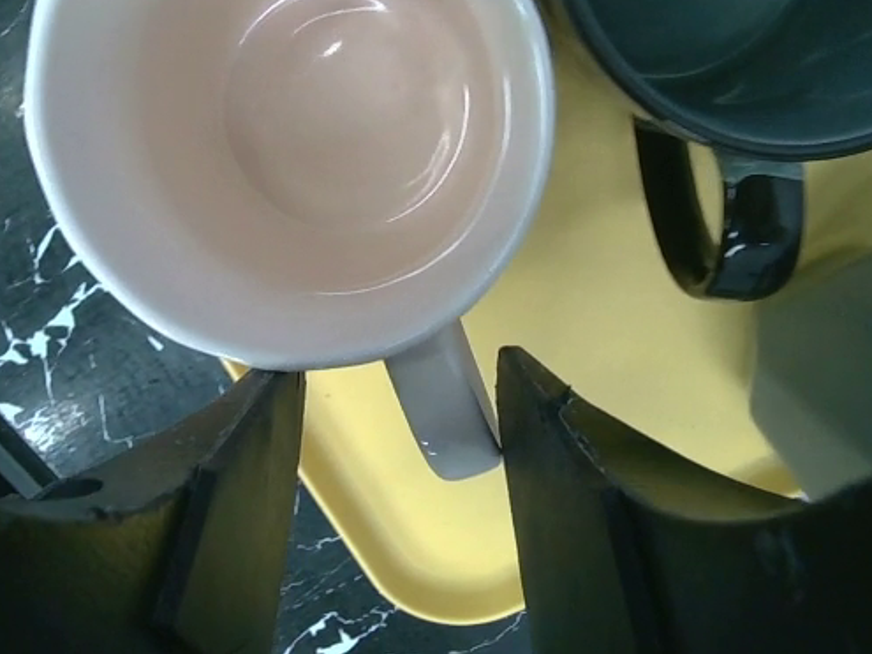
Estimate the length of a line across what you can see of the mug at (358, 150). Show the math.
Actual span ~ 8.6 cm
Edges: (25, 95), (543, 181)
Span in pixels = sqrt((543 - 25)**2 + (181 - 95)**2) = 525 px
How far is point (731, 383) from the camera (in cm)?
22.3
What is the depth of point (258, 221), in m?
0.14
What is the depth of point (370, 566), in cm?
23.7
